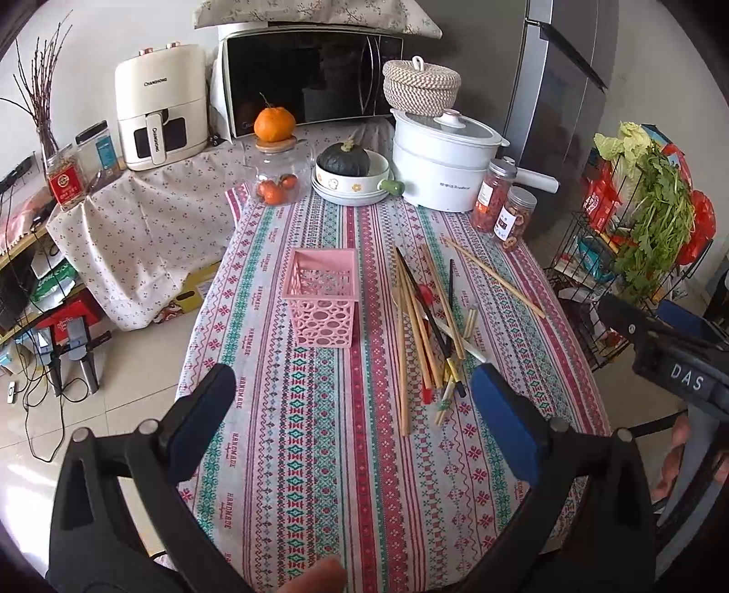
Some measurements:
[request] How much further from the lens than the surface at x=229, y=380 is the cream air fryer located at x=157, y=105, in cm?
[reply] Around 29.3 cm
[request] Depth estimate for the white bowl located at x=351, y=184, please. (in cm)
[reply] Around 49.0 cm
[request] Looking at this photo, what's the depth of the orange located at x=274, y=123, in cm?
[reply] Around 43.5 cm
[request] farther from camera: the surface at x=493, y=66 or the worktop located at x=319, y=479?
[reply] The surface at x=493, y=66
